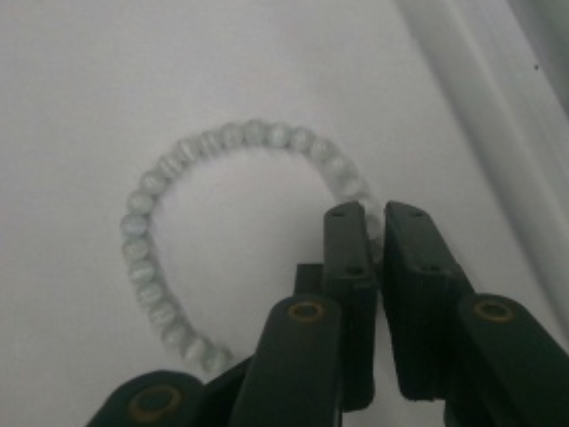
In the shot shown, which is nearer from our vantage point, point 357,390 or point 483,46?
point 357,390

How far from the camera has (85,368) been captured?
0.353ft

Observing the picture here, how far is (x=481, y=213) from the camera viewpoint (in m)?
0.11

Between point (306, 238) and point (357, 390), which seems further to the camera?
point (306, 238)

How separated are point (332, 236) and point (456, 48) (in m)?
0.07

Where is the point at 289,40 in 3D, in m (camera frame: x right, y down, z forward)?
(0.002, -0.045, 0.115)

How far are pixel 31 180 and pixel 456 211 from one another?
108 mm

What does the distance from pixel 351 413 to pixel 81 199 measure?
0.09 meters

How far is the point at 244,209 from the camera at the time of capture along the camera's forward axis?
0.11 meters

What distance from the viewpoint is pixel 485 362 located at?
0.179ft

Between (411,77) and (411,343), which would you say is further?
(411,77)

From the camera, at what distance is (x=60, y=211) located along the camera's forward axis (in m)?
0.12

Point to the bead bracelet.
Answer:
(159, 232)

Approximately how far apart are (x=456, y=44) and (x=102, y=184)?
9.8cm

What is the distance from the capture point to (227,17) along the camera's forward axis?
11.7 centimetres

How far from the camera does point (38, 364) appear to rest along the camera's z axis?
0.12m

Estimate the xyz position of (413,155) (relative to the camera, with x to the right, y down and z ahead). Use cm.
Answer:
(3.3, -1.5, 11.2)

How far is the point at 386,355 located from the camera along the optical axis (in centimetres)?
9.4
